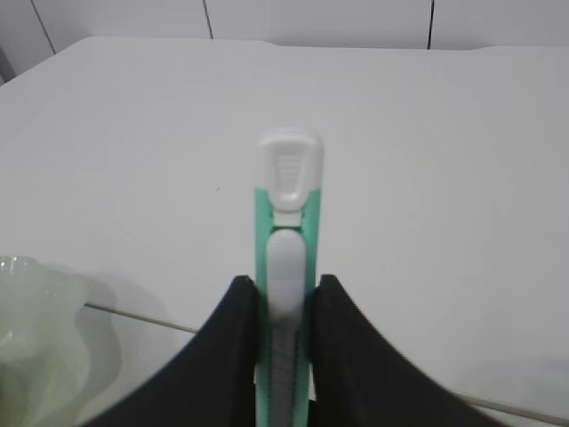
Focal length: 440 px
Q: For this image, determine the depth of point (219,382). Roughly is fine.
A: approx. 7cm
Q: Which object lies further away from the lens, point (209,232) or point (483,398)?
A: point (209,232)
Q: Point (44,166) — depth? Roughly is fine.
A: approx. 57cm
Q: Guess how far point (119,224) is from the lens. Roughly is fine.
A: approx. 46cm
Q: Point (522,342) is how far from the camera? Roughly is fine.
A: approx. 30cm
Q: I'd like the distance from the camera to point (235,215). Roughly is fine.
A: approx. 45cm
